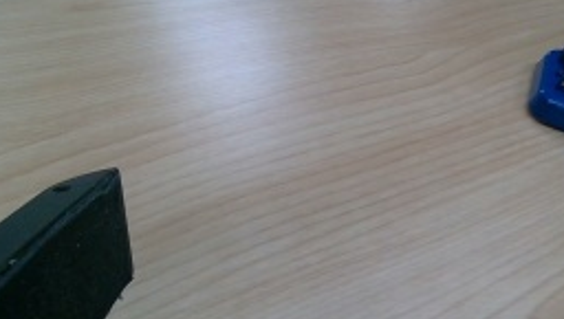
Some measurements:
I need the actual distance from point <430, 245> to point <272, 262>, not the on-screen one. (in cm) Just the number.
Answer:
5.3
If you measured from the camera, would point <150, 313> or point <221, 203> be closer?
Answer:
point <150, 313>
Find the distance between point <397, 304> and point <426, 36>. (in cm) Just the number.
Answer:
15.6
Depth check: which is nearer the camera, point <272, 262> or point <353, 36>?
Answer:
point <272, 262>
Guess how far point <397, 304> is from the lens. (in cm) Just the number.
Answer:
14.0
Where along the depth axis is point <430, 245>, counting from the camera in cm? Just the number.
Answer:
15.5
